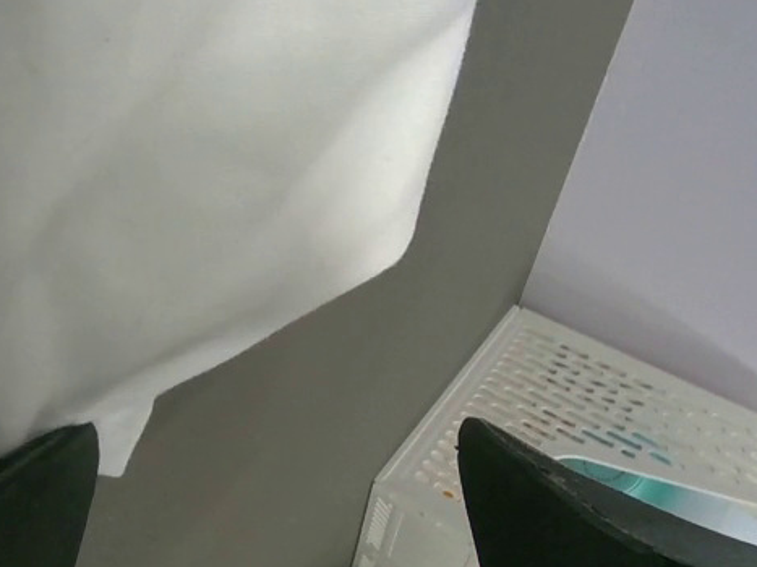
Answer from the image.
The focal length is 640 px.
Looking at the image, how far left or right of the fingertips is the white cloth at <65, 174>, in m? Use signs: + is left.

0.035

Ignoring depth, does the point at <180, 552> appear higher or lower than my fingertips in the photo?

lower

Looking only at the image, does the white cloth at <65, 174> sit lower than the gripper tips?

no

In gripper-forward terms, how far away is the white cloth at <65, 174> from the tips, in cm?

1.1

